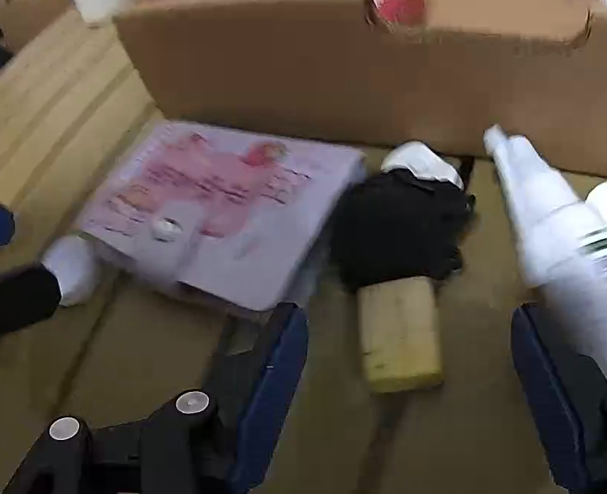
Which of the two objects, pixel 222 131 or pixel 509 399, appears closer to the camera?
pixel 509 399

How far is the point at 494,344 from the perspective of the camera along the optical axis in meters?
0.127

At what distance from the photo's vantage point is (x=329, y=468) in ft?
0.398

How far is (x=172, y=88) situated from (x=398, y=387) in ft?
0.528

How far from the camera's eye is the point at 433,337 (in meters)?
0.121

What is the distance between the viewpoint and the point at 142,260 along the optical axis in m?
0.160

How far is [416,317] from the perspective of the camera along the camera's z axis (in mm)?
124

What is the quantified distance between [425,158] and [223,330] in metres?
0.094

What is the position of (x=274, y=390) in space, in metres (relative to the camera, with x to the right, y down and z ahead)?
(-0.007, 0.032, 0.099)

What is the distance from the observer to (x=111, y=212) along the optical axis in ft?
0.591

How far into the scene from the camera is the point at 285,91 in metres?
0.174

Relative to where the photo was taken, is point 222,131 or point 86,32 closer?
point 222,131

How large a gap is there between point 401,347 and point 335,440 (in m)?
0.034

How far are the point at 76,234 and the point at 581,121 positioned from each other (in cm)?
21.9

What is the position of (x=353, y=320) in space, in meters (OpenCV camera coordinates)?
(0.015, 0.023, 0.145)

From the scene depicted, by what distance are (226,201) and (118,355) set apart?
0.234 ft

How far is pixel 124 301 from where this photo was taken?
6.87 inches

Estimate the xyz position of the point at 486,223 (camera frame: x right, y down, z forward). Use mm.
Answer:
(63, -8, 150)

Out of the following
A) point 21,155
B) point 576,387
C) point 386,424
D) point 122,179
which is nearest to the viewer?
point 576,387

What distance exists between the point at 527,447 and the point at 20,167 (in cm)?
30.4

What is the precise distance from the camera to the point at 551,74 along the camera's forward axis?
0.390ft

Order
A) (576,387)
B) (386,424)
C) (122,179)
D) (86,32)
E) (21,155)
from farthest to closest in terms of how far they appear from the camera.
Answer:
(86,32), (21,155), (122,179), (386,424), (576,387)

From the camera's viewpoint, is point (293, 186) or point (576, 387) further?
point (293, 186)
